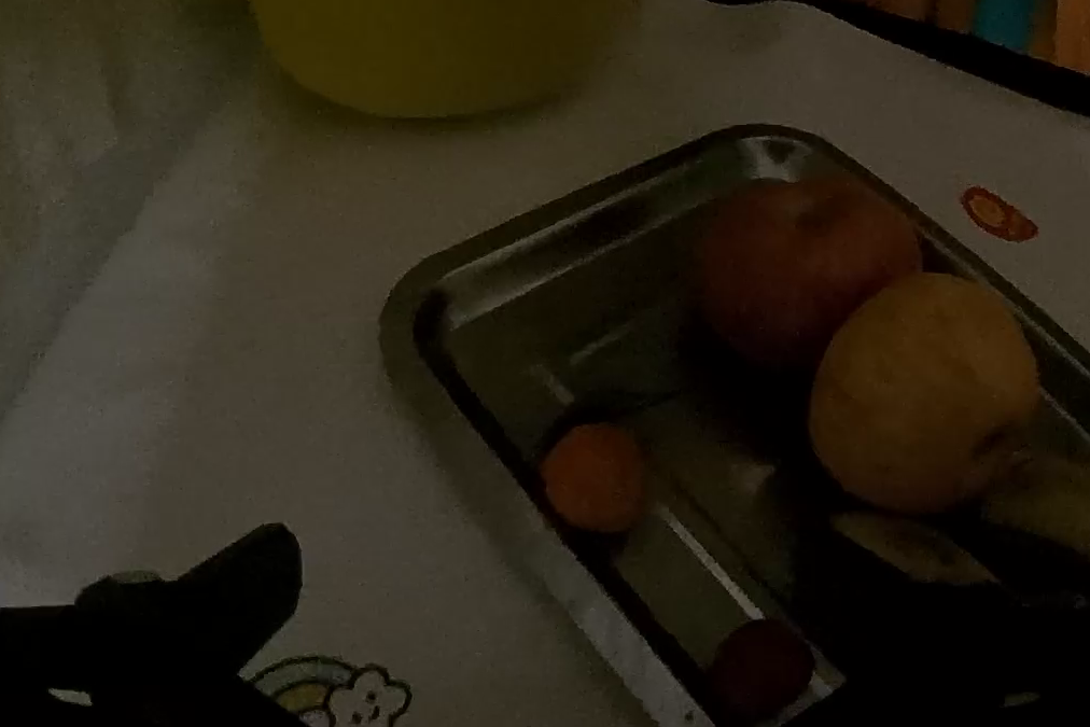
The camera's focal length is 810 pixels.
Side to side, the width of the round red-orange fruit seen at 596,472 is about 28 mm.
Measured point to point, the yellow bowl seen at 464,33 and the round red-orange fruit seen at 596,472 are 166 mm apart.
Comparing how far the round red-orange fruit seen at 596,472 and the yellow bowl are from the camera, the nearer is the round red-orange fruit.
